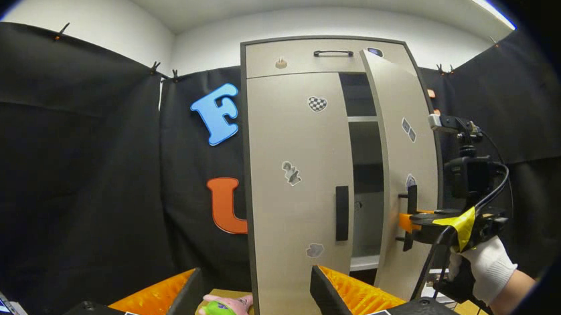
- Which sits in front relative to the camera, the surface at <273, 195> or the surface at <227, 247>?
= surface at <273, 195>
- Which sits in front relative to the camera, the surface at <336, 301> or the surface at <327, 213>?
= surface at <336, 301>
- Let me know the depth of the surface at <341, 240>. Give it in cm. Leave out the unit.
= 46.5
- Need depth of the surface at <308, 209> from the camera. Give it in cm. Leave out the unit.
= 50.8
